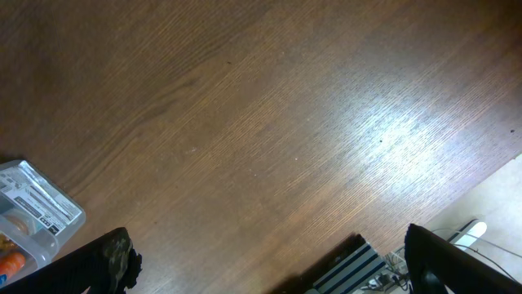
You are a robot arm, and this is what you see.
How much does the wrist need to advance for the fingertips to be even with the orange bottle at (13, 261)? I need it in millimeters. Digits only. 185
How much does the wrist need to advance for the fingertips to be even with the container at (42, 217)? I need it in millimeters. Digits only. 157
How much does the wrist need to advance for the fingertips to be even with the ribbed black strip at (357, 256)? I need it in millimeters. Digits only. 218
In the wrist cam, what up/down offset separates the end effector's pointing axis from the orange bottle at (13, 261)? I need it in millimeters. down by 219
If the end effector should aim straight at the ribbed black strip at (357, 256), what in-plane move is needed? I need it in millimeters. right by 146, down by 240
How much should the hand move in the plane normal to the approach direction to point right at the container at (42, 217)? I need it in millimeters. left by 239, down by 121
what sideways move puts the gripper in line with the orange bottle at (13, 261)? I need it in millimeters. left by 333
